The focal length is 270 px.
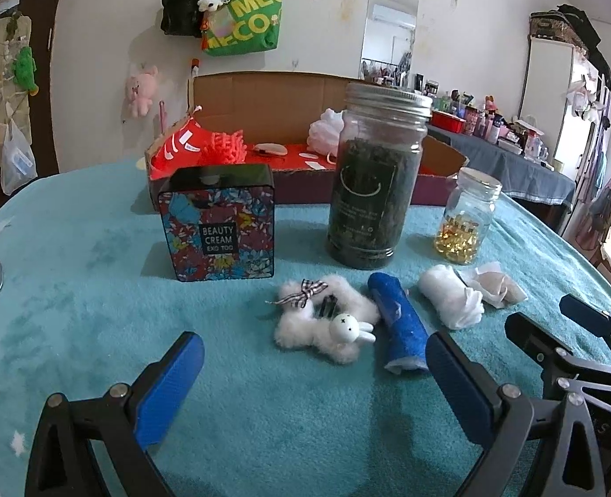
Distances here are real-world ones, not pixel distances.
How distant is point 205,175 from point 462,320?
183 mm

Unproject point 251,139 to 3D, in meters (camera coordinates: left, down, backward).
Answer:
(0.100, -0.202, -0.463)

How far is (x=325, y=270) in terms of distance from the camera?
0.192 meters

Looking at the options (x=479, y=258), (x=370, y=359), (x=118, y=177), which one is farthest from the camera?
(x=118, y=177)

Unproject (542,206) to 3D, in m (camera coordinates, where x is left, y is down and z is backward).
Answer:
(-1.451, -0.272, -1.168)

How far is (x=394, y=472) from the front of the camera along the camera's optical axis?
8.0 cm

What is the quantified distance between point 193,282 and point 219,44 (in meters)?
1.148

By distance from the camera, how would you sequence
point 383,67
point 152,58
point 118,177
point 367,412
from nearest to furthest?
1. point 367,412
2. point 118,177
3. point 152,58
4. point 383,67

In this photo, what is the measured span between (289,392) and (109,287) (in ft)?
0.475

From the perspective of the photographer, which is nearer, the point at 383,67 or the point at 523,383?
the point at 523,383

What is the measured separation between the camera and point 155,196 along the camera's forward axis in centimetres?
23.0

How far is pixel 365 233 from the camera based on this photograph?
180 mm

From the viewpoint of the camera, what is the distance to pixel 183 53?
945 millimetres

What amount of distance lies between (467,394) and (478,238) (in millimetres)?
174

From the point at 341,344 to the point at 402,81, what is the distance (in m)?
1.548

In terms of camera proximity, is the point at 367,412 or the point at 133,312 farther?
the point at 133,312

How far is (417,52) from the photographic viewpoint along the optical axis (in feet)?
3.659

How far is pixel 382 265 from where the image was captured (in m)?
0.200

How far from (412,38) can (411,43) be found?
0.121ft

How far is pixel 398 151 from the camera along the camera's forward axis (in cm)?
14.9

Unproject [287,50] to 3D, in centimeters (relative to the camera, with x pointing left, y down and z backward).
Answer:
(9.7, -96.2, -105.3)

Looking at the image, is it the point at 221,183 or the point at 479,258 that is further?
the point at 479,258

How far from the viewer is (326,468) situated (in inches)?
3.29
